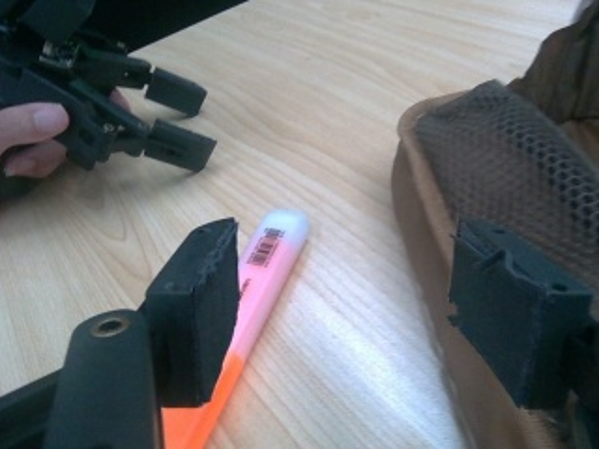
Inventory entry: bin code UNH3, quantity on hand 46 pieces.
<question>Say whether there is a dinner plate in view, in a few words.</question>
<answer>No, there isn't.</answer>
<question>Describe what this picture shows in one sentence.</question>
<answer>Black gripper jaws frame a pink and orange marker-like stick on a light wood surface, with a brown mesh-sided bag or container on the right and a hand holding another black gripper at the upper left.</answer>
<question>Is the marker at (266, 260) nearer the camera than point (143, 221), or is it the reverse?</question>
<answer>Should be the marker at (266, 260).</answer>
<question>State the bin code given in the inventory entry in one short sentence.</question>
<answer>The bin code is UNH3.</answer>
<question>Compute the norm of the vector from point (90, 152) to the marker at (266, 260).</question>
<answer>They're about 114 mm apart.</answer>
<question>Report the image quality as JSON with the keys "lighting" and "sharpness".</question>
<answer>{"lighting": "bright, with a pale glare on the wood surface", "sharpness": "somewhat soft and grainy"}</answer>
